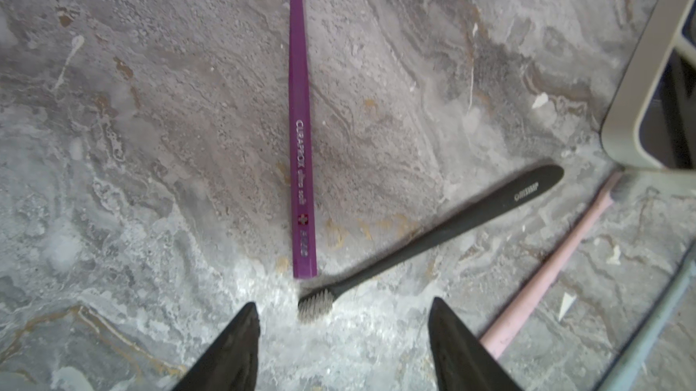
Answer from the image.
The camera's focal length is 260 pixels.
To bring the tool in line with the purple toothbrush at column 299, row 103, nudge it left.
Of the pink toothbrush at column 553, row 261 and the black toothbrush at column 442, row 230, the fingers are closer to the black toothbrush.
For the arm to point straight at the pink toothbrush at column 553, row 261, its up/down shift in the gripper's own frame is 4.4 centimeters down.
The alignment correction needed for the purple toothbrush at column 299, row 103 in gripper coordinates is 2.4 centimeters to the left and 4.9 centimeters up.
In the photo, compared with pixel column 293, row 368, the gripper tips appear higher.
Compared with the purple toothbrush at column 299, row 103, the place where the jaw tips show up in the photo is lower.
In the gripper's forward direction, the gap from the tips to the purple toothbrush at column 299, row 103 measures 7.9 centimeters.
